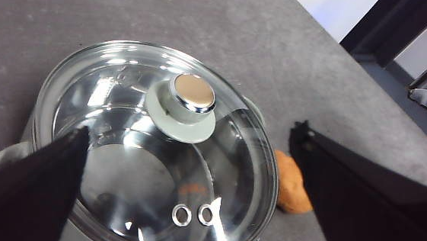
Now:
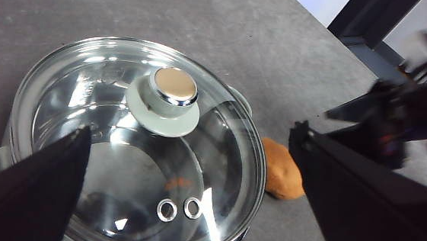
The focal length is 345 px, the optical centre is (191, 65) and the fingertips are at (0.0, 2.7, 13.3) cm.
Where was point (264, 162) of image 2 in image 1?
[276, 174]
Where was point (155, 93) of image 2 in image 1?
[174, 98]
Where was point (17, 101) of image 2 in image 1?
[40, 98]
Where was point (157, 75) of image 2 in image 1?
[176, 81]
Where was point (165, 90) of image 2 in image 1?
[184, 96]
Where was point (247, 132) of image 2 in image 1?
[260, 142]
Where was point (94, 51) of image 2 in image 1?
[115, 53]
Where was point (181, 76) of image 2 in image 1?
[200, 84]
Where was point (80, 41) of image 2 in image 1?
[102, 43]
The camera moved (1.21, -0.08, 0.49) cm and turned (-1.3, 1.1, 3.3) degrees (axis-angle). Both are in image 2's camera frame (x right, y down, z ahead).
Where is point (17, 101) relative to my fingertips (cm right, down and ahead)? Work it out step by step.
In image 1: (40, 98)
Lens distortion: small
With the camera's turn undone = (40, 98) rotated by (1.3, -1.1, -3.3) degrees = (34, 99)
Parallax in x = 34 - 17 = 17 px
Pixels from centre = 34 - 191 = -157 px
Depth = (focal length · move right - pixels from centre · move ahead) / parallax = (345 · 1.21 - (-157) · 0.49) / 17 = (417.45 - (-76.93)) / 17 = 494.38 / 17 = 29.1 cm
Right of the camera = (x - centre x) · depth / focal length = (17 - 191) · 29.1 / 345 = -14.7 cm
Down from the camera = (y - centre y) · depth / focal length = (101 - 65) · 29.1 / 345 = 3.0 cm
Offset = (right, down, depth) - fingertips = (-14.7, 3.0, 29.1) - (0.0, 2.7, 13.3) = (-14.7, 0.3, 15.8) cm
Between the fingers? no
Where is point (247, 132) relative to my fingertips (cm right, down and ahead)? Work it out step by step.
In image 1: (260, 142)
Lens distortion: small, but the point shifts too little to triangulate reliably
Depth by eye ≈ 38.4 cm
Right of the camera = (x - centre x) · depth / focal length = (247 - 191) · 38.4 / 345 = 6.2 cm
Down from the camera = (y - centre y) · depth / focal length = (132 - 65) · 38.4 / 345 = 7.5 cm
Offset = (right, down, depth) - fingertips = (6.2, 7.5, 38.4) - (0.0, 2.7, 13.3) = (6.2, 4.8, 25.1) cm
Between the fingers? no
